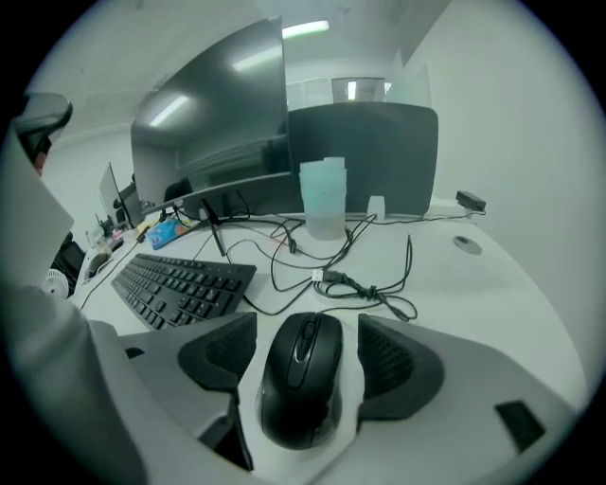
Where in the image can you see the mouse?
(304,379)

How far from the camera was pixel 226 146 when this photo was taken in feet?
1.006

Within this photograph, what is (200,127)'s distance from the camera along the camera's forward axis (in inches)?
10.69

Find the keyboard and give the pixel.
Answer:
(180, 283)
